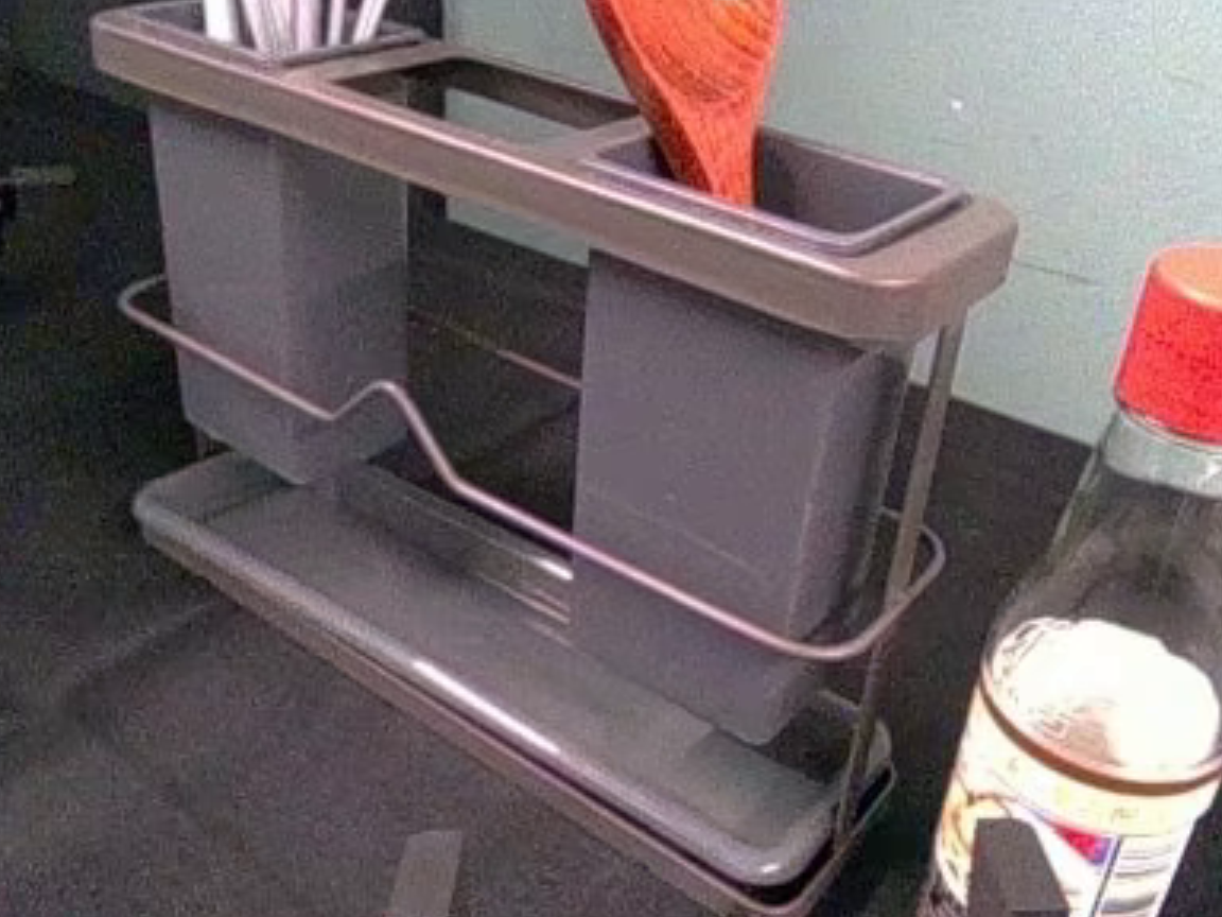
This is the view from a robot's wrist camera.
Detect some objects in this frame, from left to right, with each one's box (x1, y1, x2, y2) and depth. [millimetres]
- gray utensil holder: [150, 3, 407, 484]; 320 mm
- gray utensil holder: [573, 134, 939, 742]; 249 mm

